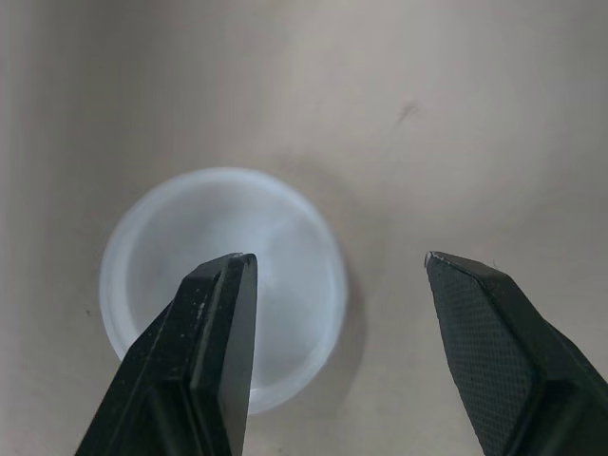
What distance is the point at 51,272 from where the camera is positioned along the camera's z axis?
0.378ft

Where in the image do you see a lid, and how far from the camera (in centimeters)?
(280, 234), 11.3 centimeters

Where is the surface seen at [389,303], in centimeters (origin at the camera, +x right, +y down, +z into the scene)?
(2.5, 2.2, 11.1)

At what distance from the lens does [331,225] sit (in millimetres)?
114

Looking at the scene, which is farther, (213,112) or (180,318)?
(213,112)

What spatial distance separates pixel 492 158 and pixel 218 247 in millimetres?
88

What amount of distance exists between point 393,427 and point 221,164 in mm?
94

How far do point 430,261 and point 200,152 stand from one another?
0.250 feet

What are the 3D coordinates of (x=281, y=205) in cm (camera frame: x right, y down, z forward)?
(-0.8, -0.7, 11.4)

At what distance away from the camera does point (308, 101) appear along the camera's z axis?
118 millimetres

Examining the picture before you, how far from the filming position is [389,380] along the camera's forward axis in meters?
0.109

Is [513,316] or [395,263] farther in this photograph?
[395,263]

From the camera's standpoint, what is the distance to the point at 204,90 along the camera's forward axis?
0.118 meters

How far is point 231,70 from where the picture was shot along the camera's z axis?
0.391ft

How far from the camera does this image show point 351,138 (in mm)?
116

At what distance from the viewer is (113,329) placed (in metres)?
0.112
